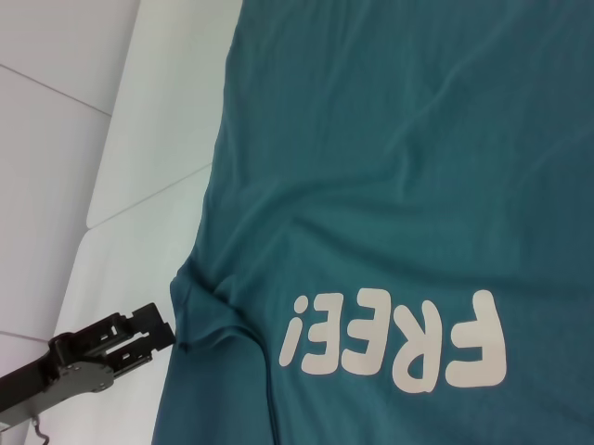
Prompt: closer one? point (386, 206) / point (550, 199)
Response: Point (550, 199).

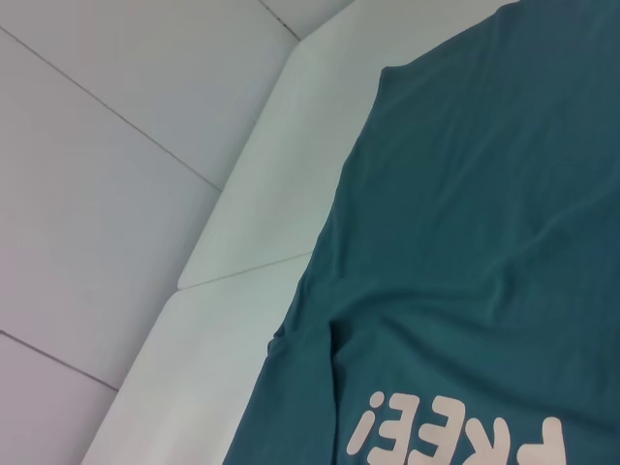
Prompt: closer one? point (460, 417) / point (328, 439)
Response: Point (460, 417).

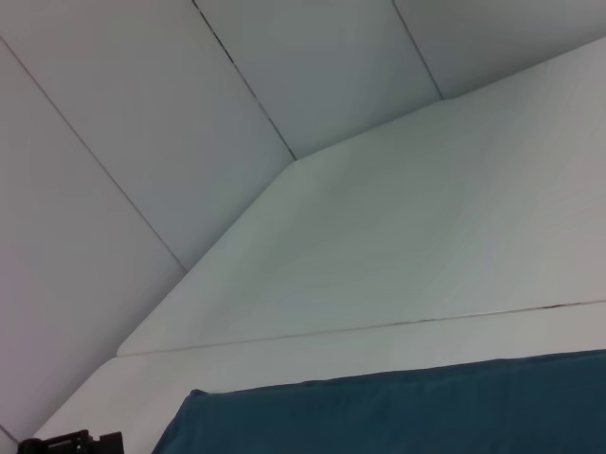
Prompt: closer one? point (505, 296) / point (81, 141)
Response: Point (505, 296).

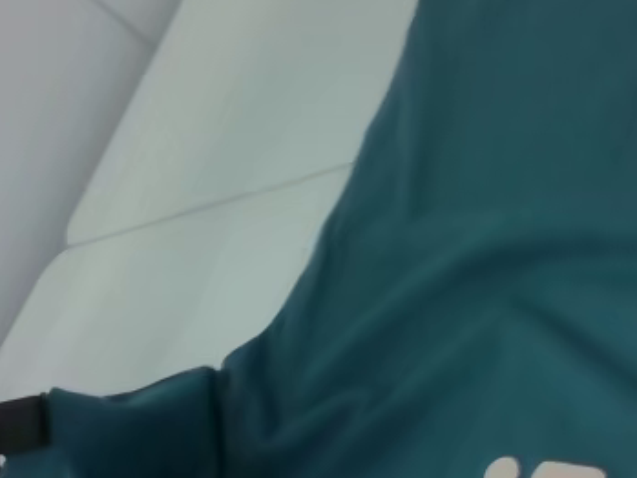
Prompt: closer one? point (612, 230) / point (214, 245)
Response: Point (612, 230).

